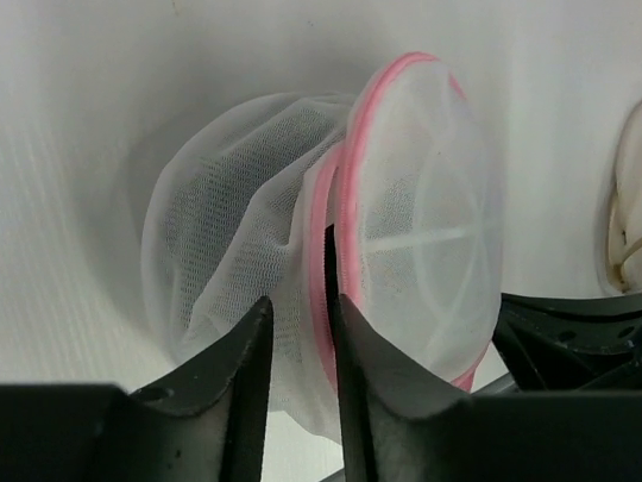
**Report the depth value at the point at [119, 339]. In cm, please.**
About 22.6 cm.

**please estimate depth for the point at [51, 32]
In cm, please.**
Looks like 18.7 cm.

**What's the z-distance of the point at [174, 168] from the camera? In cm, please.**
Its depth is about 20.9 cm.

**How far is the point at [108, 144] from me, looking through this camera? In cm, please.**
It's about 20.7 cm away.

